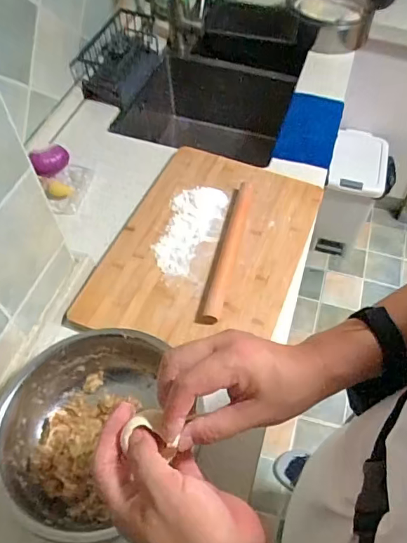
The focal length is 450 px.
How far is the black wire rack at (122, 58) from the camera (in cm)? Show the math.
Edge pixels: (149, 15), (88, 98)
Real size ≈ 25.3 cm
Size in pixels = √((149 − 88)² + (98 − 15)²) = 103 px
Depth = focal length × real size / size in pixels = 450 × 25.3 / 103 = 110.5 cm
